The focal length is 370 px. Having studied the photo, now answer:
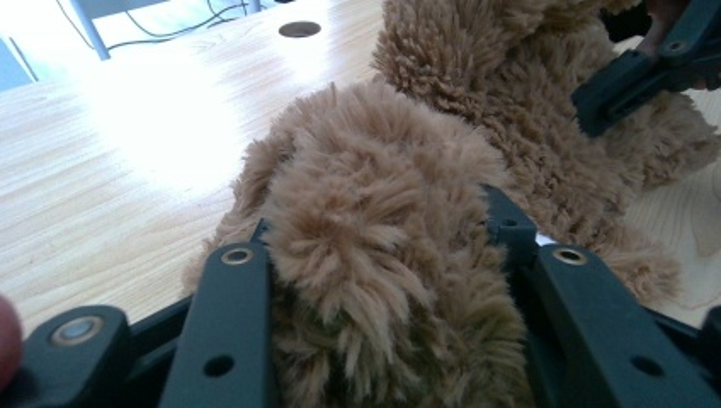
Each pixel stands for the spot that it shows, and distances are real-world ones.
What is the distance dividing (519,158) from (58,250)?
25.8 cm

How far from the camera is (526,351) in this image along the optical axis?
6.8 cm

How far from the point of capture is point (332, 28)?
0.430 metres

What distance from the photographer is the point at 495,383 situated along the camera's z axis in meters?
0.068

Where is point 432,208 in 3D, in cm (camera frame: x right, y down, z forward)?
(1.5, 0.1, 7.9)

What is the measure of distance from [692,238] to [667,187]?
0.140ft

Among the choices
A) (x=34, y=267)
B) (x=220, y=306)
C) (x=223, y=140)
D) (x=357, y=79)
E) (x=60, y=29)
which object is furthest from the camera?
(x=60, y=29)

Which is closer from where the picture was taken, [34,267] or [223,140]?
[34,267]

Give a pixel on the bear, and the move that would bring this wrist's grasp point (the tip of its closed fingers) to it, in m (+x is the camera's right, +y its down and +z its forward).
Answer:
[374,281], offset (-0.002, 0.018, -0.042)

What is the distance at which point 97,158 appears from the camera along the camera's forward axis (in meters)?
0.271

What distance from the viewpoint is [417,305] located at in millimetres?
66

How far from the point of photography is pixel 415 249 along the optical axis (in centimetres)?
7.2

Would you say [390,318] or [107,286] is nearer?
[390,318]

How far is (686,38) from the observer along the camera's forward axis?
16.1 cm

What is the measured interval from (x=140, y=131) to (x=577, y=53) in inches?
12.00

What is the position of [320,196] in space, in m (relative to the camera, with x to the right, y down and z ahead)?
(-0.008, -0.002, 0.075)

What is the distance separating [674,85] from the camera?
174 millimetres

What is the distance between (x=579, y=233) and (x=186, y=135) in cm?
27.6
